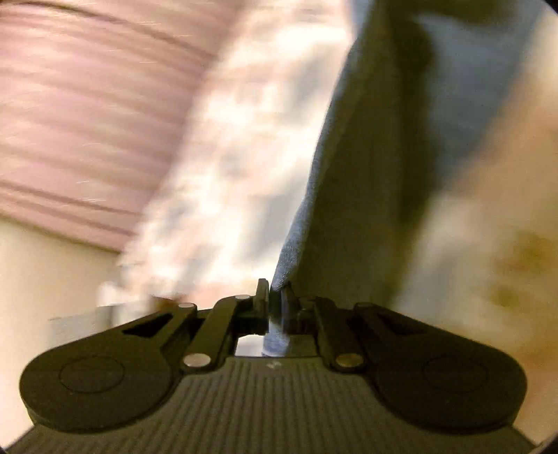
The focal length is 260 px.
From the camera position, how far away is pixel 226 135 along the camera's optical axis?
597 millimetres

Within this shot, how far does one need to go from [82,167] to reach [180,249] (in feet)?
4.229

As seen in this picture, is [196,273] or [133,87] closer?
[196,273]

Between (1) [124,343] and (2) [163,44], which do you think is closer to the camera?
(1) [124,343]

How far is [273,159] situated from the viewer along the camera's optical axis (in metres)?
0.402

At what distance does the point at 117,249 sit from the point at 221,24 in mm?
1684

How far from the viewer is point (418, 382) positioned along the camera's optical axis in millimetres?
49

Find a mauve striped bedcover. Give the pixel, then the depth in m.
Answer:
(87,122), 1.206 m

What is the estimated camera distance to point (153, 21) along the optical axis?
3.623 ft

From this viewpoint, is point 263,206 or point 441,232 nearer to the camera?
point 441,232

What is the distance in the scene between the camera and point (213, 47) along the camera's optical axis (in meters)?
1.364

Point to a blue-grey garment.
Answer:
[370, 147]

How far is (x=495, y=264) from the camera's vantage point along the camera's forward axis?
0.125m

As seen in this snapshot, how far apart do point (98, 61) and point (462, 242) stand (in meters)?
1.795

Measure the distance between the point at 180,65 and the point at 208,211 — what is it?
1.316 m

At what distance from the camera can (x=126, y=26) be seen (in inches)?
40.89

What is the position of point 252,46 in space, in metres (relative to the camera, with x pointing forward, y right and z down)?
(0.636, -0.066, -0.521)

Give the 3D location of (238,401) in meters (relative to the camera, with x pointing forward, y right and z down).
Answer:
(0.050, -0.008, 0.039)

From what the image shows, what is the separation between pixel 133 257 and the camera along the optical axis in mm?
872
